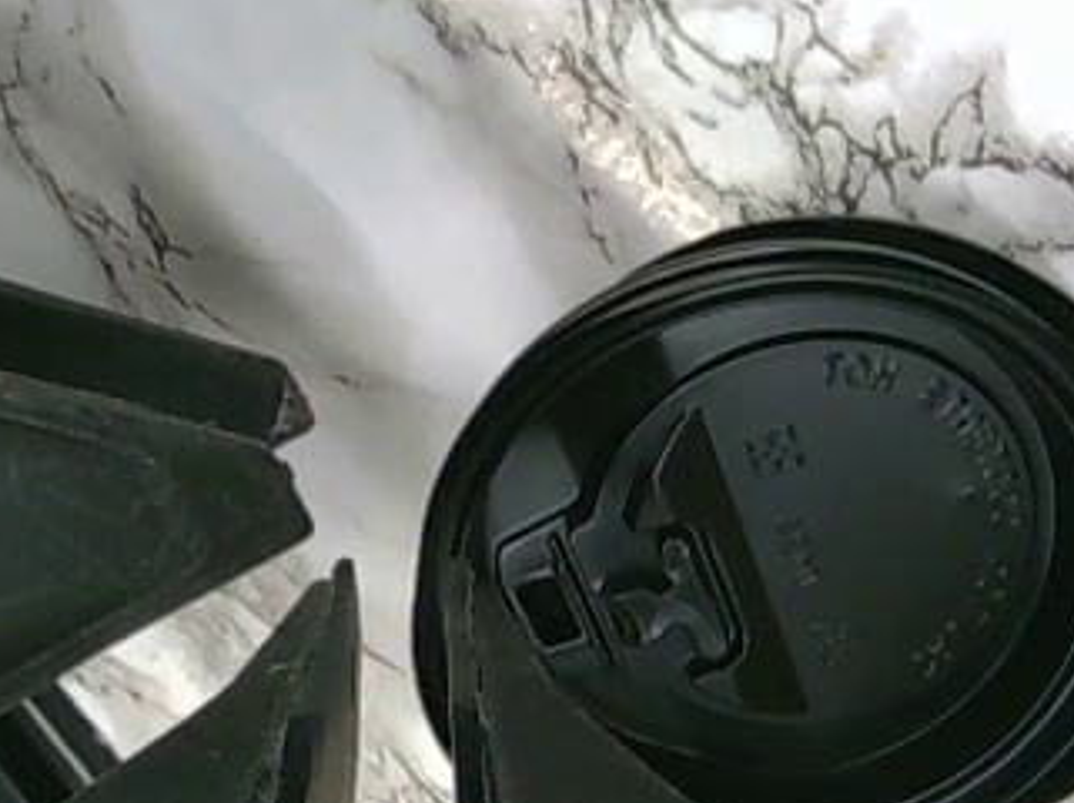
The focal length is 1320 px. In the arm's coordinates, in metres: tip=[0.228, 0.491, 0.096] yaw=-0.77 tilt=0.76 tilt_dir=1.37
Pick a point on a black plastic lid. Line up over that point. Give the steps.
Black plastic lid: pixel (831, 506)
Going straight down, the gripper lands at: (545, 507)
Gap right in the image ≈ 0.037 m
Gap up in the image ≈ 0.002 m
Image right, in the arm's axes = (cos(yaw), sin(yaw)) = (cos(-0.77), sin(-0.77)) = (0.718, -0.696)
Image up, in the arm's axes = (-sin(yaw), cos(yaw)) = (0.696, 0.718)
Move = gap right × image right + gap up × image up = 0.037 × (0.718, -0.696) + 0.002 × (0.696, 0.718) = (0.028, -0.024) m
New position = tip + move = (0.228, 0.491) + (0.028, -0.024) = (0.256, 0.467) m
Length of the move = √(0.028² + (-0.024)²) = 0.037 m
Already lined up (within 0.02 m)? 0.037 ≥ 0.02, so no
